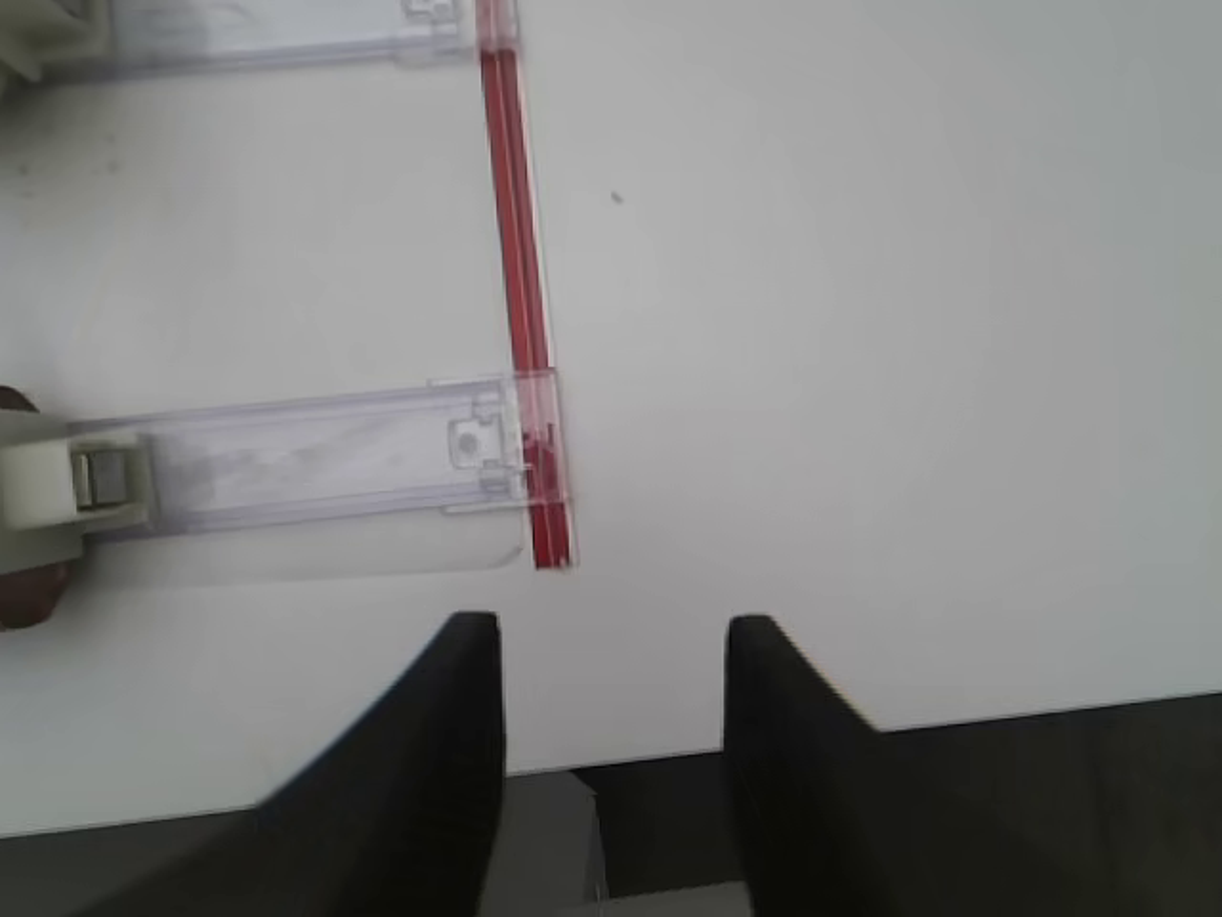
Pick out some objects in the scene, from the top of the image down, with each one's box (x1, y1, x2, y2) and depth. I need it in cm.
- red strip: [477, 0, 571, 569]; 26.8 cm
- clear plastic rail: [69, 373, 567, 537]; 26.3 cm

